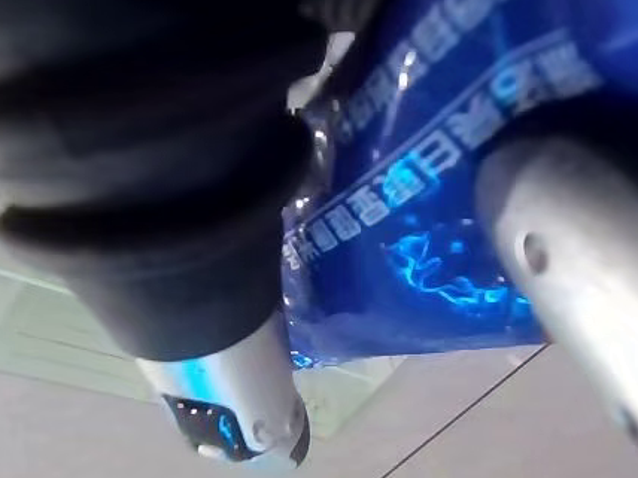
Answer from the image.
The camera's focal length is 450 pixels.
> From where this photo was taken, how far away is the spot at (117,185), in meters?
~0.065 meters
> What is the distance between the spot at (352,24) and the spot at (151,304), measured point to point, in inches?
~2.4 inches
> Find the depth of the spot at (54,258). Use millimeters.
~67 millimeters
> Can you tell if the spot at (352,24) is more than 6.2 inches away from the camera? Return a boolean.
false
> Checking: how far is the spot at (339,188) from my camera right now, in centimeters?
~10.5 centimeters
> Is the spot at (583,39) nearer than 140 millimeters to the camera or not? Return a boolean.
true
